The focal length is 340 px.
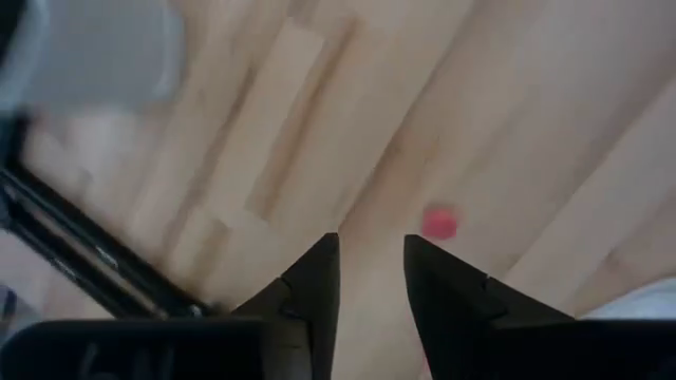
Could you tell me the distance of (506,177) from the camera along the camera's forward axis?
0.269m

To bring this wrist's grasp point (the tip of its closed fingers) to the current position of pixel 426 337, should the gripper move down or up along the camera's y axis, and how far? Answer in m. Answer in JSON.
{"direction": "down", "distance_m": 0.017}

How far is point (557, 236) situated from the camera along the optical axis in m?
0.266

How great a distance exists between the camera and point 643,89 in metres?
0.234

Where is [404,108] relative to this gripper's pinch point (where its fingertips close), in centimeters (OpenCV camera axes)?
(4.2, -8.9, 17.2)

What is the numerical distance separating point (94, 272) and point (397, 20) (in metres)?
0.423

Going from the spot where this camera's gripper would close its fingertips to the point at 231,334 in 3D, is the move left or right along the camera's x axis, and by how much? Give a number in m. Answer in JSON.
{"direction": "left", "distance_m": 0.021}

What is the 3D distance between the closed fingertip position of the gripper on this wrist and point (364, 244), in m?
0.204

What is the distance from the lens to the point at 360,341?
33.0 centimetres

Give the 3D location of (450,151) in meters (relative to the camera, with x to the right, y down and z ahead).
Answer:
(0.089, -0.034, 0.277)

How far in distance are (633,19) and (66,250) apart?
58.3 cm

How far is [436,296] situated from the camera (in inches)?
3.12

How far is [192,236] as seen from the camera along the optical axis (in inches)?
14.37

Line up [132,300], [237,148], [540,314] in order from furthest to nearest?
1. [132,300]
2. [237,148]
3. [540,314]

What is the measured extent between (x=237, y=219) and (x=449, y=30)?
25.6cm

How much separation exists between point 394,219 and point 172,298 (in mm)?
262

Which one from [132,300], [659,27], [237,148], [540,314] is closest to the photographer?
[540,314]

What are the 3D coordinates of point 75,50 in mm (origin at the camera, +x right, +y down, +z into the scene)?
(-179, -97, 228)

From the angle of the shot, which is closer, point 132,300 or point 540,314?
point 540,314

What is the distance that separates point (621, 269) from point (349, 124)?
241 millimetres

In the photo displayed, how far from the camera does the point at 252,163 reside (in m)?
0.330

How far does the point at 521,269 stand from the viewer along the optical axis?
0.277 meters

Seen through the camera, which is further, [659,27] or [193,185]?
[193,185]

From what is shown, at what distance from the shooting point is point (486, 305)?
6.2cm

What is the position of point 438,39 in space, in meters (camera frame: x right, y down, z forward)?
(0.077, -0.120, 0.265)

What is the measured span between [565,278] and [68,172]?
52.7 centimetres

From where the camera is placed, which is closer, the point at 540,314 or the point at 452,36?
the point at 540,314
